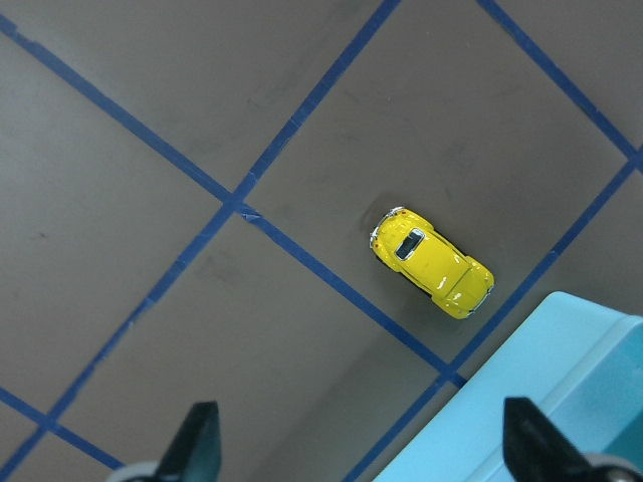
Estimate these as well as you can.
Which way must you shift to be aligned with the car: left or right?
right
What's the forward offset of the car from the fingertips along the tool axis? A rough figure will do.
about 0.20 m
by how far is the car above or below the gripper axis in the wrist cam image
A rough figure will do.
up: 0.04 m
